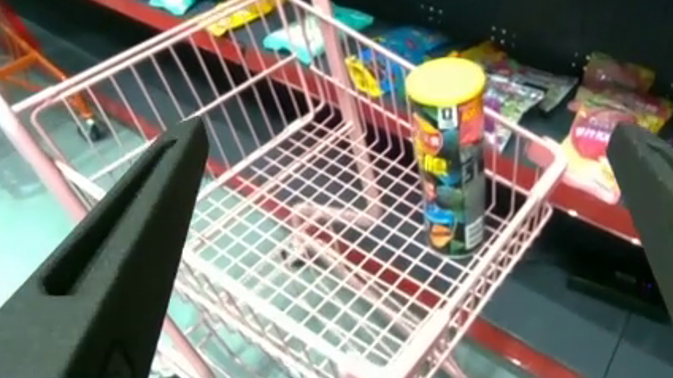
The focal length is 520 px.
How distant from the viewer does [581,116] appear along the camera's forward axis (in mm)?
782

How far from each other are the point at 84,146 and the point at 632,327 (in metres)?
1.574

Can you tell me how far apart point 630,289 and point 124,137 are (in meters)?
1.438

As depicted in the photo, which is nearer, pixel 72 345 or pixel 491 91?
pixel 72 345

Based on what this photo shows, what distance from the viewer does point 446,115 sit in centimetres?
43.5

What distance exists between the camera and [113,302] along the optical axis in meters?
0.081

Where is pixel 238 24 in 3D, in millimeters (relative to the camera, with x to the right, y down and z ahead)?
(-205, -349, 1099)

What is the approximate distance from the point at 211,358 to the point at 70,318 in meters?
1.099

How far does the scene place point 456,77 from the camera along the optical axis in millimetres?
446

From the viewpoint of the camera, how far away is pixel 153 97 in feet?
5.203

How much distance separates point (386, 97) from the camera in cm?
89.9

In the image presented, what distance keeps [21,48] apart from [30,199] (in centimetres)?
46.4

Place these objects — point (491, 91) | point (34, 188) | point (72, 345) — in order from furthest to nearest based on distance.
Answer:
point (34, 188), point (491, 91), point (72, 345)

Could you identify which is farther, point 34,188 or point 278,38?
point 34,188

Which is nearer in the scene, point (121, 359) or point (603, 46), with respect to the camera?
point (121, 359)

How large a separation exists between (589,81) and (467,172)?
56.6 centimetres

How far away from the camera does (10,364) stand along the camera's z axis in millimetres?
69

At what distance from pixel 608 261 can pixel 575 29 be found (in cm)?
46.3

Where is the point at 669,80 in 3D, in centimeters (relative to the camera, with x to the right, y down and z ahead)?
(56.3, -18.4, 83.3)

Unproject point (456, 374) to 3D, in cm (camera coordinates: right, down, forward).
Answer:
(21.1, 32.2, 91.7)

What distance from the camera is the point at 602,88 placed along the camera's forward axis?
2.894 feet

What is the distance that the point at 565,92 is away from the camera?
86.2 cm

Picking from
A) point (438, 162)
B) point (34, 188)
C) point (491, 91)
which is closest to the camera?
point (438, 162)
